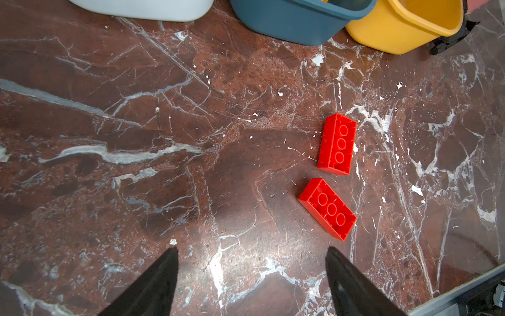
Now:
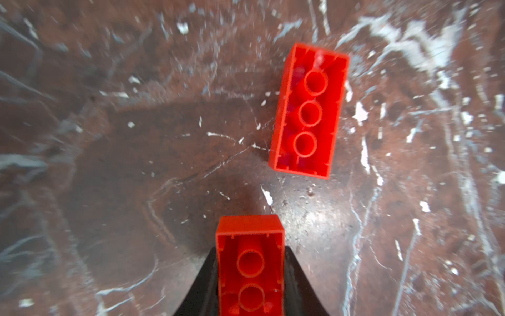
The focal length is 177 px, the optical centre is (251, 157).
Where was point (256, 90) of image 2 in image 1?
[311, 129]
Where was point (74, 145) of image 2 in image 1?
[219, 143]
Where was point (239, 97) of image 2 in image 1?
[303, 131]
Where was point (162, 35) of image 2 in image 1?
[270, 95]
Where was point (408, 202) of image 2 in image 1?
[376, 196]
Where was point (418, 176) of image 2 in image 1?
[380, 183]
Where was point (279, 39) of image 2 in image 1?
[321, 107]
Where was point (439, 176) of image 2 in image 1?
[388, 184]
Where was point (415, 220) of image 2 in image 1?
[380, 207]
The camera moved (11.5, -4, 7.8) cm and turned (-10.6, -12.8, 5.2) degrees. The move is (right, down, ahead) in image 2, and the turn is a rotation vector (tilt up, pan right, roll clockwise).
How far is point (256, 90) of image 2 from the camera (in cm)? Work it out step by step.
In image 1: (311, 129)
Lens distortion: small
With the camera's turn undone = (311, 129) rotated by (10.6, 12.8, -5.2) degrees = (360, 80)
Parallax in x = 360 - 256 = 104 px
Pixels from centre = 360 - 251 = 109 px
Depth = (focal length · move right - pixels from centre · move ahead) / parallax = (177 · 11.5 - 109 · 7.8) / 104 = (2035.5 - 850.2) / 104 = 1185.3 / 104 = 11.4 cm
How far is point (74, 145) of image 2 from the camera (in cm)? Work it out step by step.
In image 1: (219, 143)
Lens distortion: small
With the camera's turn undone = (219, 143) rotated by (10.6, 12.8, -5.2) degrees = (256, 111)
Parallax in x = 256 - 74 = 182 px
Pixels from centre = 256 - 251 = 5 px
Depth = (focal length · move right - pixels from centre · move ahead) / parallax = (177 · 11.5 - 5 · 7.8) / 182 = (2035.5 - 39) / 182 = 1996.5 / 182 = 11.0 cm
